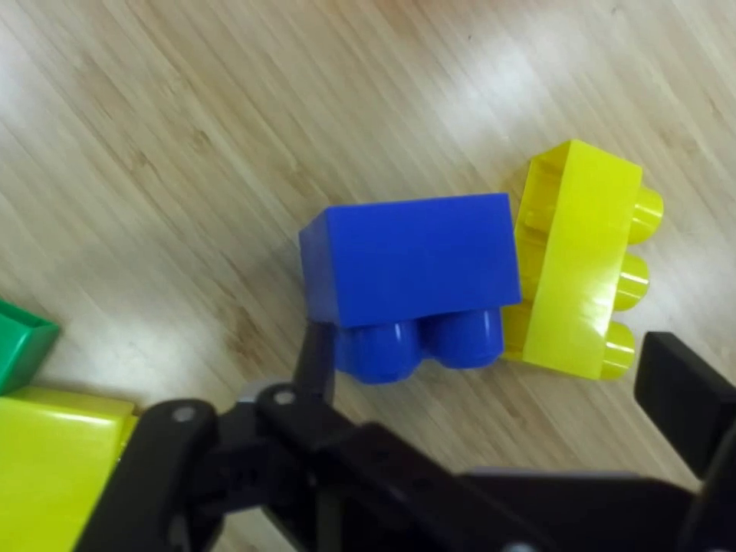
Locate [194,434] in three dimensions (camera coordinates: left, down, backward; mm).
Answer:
(31, 28, -101)

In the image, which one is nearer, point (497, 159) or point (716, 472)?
point (716, 472)

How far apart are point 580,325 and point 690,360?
94 mm

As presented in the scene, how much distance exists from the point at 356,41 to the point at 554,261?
0.12 metres

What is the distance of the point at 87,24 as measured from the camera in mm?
214

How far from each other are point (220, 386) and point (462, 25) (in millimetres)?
187

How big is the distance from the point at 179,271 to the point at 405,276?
0.10 m

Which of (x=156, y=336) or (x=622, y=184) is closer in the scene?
(x=156, y=336)

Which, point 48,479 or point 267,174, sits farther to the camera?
point 267,174

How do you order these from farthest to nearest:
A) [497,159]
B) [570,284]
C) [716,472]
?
[497,159], [570,284], [716,472]

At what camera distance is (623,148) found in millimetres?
270

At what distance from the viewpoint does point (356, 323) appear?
16.7cm

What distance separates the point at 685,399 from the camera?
0.13 metres

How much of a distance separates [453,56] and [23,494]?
230mm

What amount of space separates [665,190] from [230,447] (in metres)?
0.25

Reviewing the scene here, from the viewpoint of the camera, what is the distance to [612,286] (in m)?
0.23

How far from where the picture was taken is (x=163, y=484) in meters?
0.09

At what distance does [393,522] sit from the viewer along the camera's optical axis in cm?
8.0

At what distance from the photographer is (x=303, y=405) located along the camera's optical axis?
0.11m

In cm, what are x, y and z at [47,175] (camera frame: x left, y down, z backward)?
(11.6, -3.6, -20.8)

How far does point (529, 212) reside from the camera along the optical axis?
0.25 meters

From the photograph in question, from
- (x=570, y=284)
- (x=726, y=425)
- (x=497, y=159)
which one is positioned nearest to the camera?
(x=726, y=425)

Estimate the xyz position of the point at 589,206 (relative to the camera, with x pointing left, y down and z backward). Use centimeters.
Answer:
(-9.3, -2.9, -23.2)
